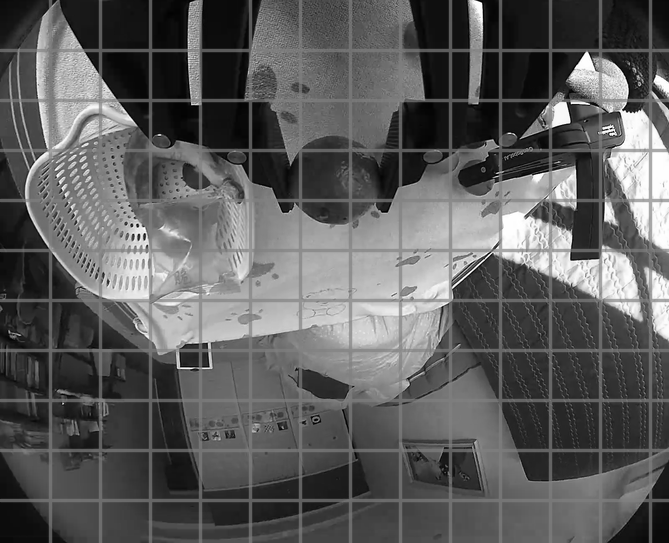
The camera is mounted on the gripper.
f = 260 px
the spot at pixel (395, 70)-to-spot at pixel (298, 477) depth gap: 261 cm
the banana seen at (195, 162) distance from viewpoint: 12 cm
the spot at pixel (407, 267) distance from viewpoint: 43 cm
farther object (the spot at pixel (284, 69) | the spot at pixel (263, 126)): the spot at pixel (284, 69)
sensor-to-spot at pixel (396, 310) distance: 58 cm
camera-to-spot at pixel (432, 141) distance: 7 cm
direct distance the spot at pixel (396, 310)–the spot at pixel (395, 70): 51 cm
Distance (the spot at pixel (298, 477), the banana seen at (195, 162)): 406 cm
